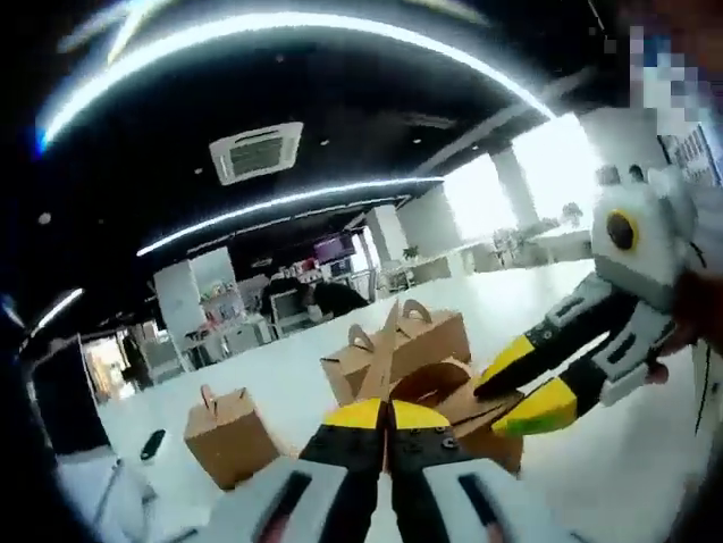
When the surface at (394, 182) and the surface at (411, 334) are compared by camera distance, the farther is the surface at (394, 182).
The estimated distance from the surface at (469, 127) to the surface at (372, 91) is 6.9 feet.
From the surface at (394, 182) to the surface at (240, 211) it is 9.5 feet.
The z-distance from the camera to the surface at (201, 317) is 12.3 feet.
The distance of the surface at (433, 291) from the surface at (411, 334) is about 2.4 feet.
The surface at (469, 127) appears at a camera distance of 10.5 feet.
